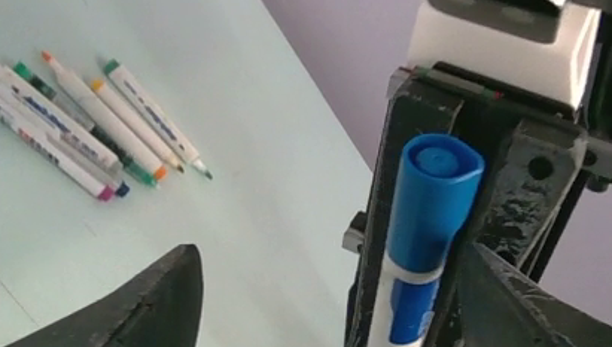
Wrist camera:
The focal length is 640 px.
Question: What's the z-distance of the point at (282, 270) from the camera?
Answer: 52.2cm.

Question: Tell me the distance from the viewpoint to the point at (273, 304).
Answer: 49.5cm.

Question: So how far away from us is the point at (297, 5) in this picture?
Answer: 73.9cm.

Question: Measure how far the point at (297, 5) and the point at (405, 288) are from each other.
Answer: 62.5cm.

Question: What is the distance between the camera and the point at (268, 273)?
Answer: 50.8cm.

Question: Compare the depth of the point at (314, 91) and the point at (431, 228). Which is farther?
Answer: The point at (314, 91).

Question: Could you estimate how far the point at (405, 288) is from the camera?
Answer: 15.5cm.

